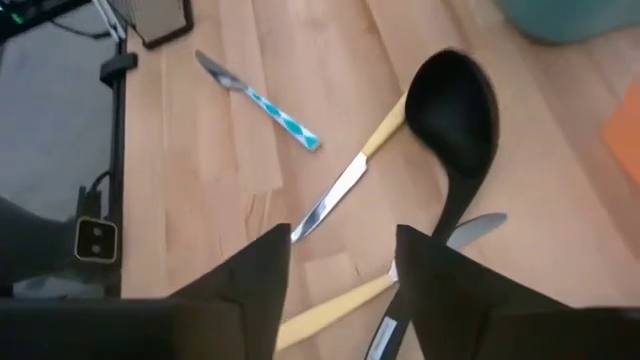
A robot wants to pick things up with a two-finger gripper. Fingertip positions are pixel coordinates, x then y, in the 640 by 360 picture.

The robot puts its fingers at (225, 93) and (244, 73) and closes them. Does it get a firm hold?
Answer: No

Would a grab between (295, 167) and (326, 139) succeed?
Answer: No

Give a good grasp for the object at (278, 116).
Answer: [[268, 127], [288, 105]]

